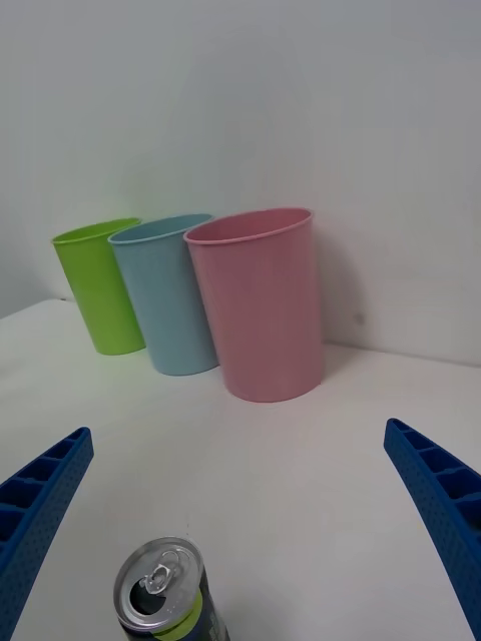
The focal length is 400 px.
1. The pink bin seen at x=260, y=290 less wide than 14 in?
Yes.
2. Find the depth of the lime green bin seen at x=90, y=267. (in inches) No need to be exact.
Approx. 26 in.
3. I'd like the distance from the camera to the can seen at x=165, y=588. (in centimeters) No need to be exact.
Approx. 22 cm.
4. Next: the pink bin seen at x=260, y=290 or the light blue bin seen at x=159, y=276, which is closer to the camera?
The pink bin.
